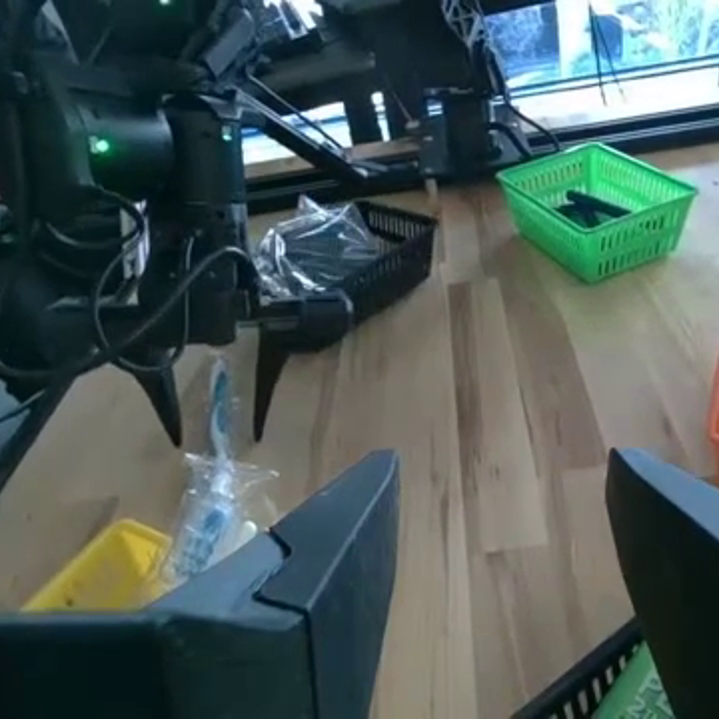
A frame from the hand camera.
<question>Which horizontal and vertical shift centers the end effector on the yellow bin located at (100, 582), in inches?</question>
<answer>left 7.1, down 6.1</answer>
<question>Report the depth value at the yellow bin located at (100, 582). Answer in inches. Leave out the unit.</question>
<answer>12.2</answer>
